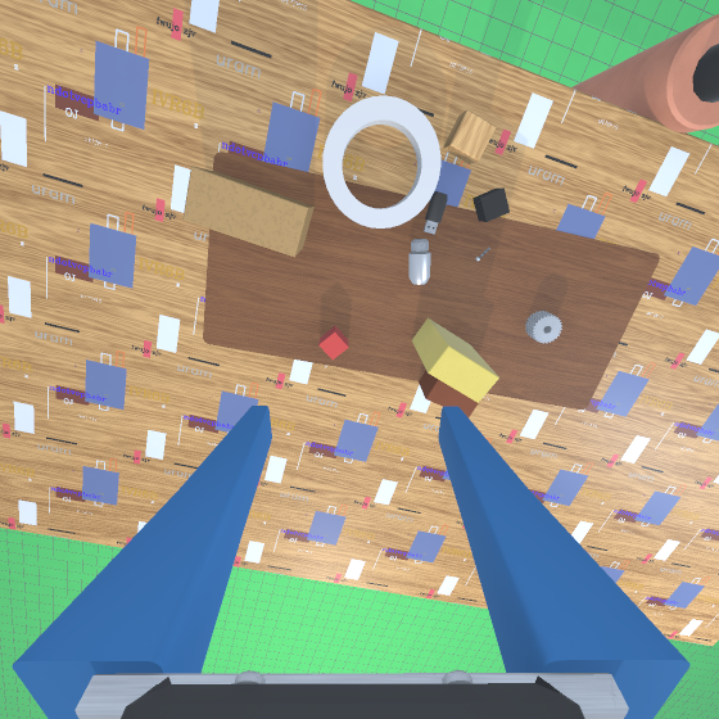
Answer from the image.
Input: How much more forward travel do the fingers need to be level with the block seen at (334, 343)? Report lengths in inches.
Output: Estimated 10.3 inches.
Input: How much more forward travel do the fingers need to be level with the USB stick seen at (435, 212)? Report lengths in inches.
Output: Estimated 11.3 inches.
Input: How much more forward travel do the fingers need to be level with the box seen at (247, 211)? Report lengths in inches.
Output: Estimated 8.5 inches.
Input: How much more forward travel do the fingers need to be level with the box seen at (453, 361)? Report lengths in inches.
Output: Estimated 7.7 inches.
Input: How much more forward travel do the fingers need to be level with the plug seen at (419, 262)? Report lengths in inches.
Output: Estimated 10.7 inches.
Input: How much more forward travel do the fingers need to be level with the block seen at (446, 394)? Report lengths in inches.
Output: Estimated 9.5 inches.
